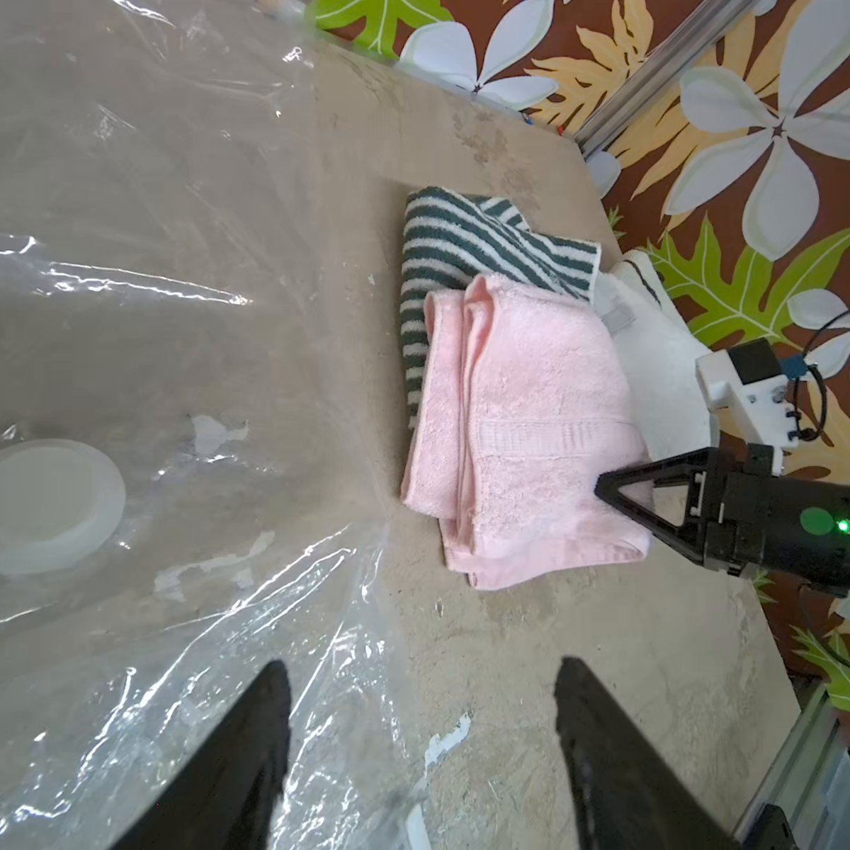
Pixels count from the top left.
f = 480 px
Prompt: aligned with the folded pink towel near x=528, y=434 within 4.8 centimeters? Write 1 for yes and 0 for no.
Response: 0

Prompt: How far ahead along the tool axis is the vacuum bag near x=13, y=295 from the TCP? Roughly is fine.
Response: About 6 inches, forward only.

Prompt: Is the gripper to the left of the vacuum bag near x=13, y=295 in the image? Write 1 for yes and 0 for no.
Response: 0

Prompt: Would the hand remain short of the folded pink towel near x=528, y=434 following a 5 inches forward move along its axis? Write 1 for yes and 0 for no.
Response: 1

